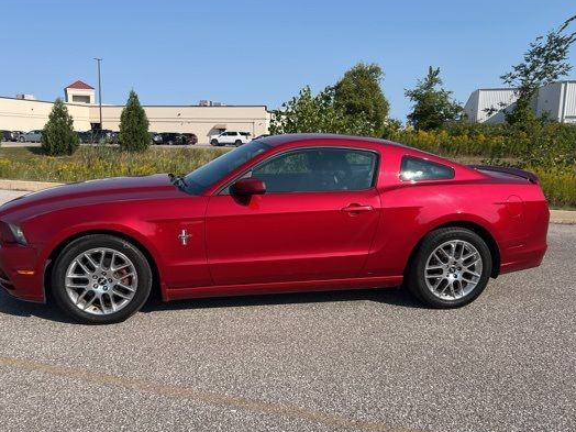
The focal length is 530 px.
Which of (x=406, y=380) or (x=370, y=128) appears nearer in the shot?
(x=406, y=380)

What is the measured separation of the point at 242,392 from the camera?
3.15 m

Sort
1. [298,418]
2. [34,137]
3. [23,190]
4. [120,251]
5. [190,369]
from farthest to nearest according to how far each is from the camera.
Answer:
[34,137], [23,190], [120,251], [190,369], [298,418]

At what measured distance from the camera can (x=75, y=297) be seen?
4042 millimetres

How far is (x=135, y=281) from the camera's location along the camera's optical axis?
409 centimetres

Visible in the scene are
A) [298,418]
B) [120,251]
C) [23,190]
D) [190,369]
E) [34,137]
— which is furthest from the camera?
[34,137]

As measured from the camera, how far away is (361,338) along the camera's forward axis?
4040 millimetres

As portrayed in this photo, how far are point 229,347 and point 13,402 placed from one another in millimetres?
1421

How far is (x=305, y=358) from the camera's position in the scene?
3.65 metres

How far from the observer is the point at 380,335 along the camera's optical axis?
4.09m

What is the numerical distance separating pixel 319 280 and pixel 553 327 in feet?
6.34

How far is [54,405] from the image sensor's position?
9.63 ft

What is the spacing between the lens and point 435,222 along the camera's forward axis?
462cm

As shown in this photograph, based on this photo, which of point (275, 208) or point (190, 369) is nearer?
point (190, 369)

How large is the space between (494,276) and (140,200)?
3222 mm

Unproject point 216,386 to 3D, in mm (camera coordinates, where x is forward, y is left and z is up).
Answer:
(3220, 441, -1045)

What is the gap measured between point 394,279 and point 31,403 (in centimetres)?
300

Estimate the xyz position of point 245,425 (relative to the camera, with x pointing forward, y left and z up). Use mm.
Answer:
(2810, 226, -1123)

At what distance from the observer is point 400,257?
462cm

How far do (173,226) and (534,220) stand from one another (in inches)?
127

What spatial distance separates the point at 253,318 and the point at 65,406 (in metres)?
1.75

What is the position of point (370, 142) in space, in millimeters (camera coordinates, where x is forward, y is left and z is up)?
(4777, -732, 650)

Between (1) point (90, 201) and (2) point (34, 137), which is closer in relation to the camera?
(1) point (90, 201)
